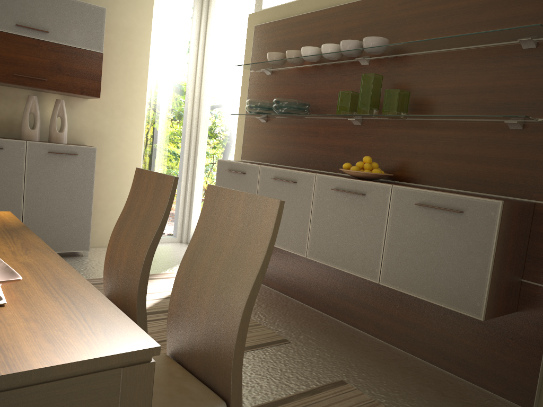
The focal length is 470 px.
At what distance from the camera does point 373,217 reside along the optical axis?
271 centimetres

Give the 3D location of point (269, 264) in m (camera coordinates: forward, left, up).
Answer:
(4.01, 0.02, -0.52)

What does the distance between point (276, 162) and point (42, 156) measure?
6.54 ft

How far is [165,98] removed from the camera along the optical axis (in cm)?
509

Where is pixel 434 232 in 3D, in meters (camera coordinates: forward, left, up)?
(2.41, -0.83, -0.15)

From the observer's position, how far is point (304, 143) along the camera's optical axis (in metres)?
3.69

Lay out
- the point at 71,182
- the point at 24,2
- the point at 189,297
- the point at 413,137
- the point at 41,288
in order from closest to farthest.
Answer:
1. the point at 41,288
2. the point at 189,297
3. the point at 413,137
4. the point at 24,2
5. the point at 71,182

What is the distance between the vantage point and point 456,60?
8.84 ft

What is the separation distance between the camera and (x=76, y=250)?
4.29m

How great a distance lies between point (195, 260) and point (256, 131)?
2.86 meters

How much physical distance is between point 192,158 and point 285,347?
3.02 metres

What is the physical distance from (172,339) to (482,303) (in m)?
1.49

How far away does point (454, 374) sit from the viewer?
2.67 meters

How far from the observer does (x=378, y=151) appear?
3.12m

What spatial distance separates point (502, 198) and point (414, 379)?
108 cm

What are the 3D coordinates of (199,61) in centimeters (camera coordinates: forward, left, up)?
(520, 80, 157)

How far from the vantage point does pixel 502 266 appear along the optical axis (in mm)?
2233

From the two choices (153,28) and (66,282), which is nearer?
(66,282)

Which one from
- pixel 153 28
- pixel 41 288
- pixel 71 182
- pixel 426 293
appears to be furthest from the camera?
pixel 153 28

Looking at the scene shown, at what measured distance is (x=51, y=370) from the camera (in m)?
0.70

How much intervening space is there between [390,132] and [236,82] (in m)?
2.17

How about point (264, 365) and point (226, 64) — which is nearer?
point (264, 365)

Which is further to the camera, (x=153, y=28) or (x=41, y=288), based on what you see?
(x=153, y=28)
